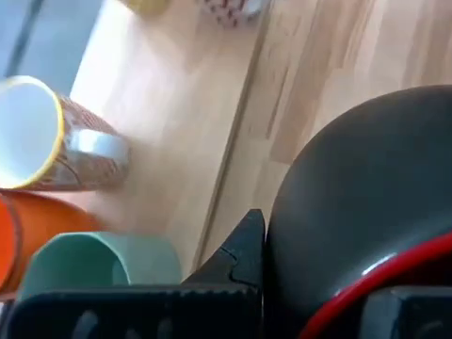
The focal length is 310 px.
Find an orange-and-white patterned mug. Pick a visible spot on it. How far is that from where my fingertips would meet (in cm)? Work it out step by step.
Where the fingertips would meet: at (278, 225), depth: about 11.0 cm
Orange-and-white patterned mug: at (43, 146), depth: about 23.4 cm
Forward = object depth - fingertip depth = 23.4 - 11.0 = 12.4 cm
Right of the fingertips: about -16.9 cm
Down from the fingertips: about -3.9 cm
Distance = sqrt(forward^2 + right^2 + down^2) = sqrt(12.4^2 + (-16.9)^2 + (-3.9)^2) = 21.3 cm
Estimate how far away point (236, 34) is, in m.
0.324
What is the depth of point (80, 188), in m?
0.275
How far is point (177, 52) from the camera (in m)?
0.336
